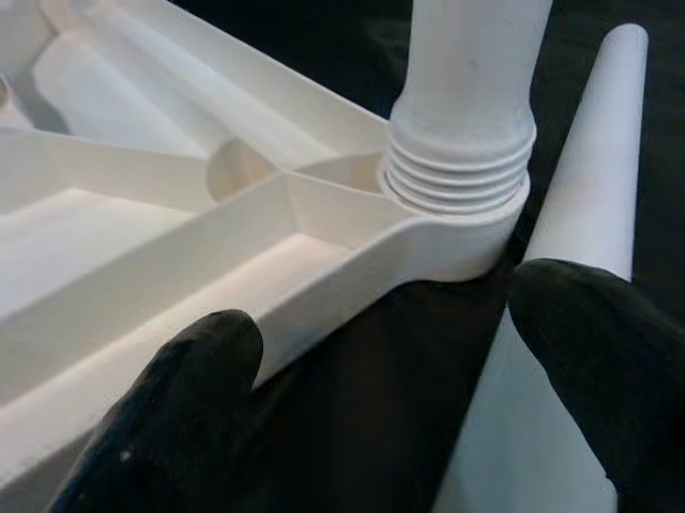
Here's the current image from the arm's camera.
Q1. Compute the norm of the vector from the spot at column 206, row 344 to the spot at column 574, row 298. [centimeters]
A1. 7.2 centimeters

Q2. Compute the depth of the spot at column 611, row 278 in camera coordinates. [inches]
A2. 3.1 inches

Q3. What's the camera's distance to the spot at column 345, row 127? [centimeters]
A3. 20.0 centimeters

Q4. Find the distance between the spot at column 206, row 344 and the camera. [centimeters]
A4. 8.7 centimeters

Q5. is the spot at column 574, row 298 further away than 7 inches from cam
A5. no

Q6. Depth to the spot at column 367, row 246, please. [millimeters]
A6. 138 millimeters

